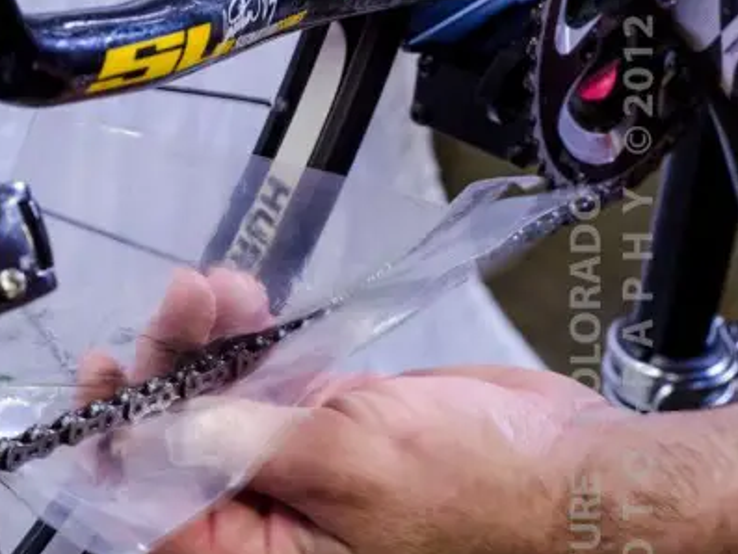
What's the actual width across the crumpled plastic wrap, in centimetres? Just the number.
12.5
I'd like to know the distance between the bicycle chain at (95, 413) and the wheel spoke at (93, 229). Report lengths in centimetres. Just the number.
9.0
